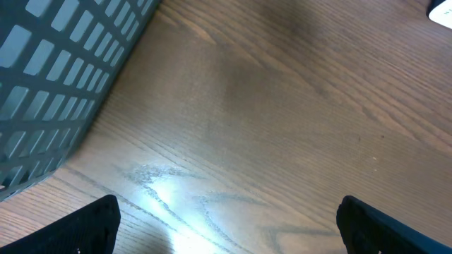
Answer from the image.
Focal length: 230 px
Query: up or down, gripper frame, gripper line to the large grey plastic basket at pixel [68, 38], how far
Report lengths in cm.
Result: 5.7 centimetres up.
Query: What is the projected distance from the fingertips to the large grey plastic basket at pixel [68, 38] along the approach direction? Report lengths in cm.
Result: 11.8 centimetres.
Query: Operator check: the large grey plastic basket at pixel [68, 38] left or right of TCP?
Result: Left.
